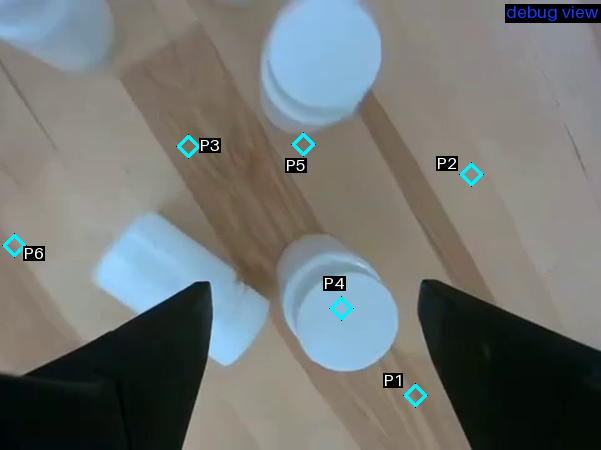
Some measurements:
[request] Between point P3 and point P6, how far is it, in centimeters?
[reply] 9.8 centimetres
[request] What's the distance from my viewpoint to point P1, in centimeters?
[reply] 22.4 centimetres
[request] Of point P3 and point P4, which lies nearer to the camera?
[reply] point P4
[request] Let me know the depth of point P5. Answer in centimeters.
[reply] 19.9 centimetres
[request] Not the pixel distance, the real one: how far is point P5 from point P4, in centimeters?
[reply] 9.2 centimetres
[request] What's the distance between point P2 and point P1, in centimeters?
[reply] 12.3 centimetres
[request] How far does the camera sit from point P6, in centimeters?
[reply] 19.0 centimetres
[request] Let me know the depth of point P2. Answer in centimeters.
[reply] 21.1 centimetres
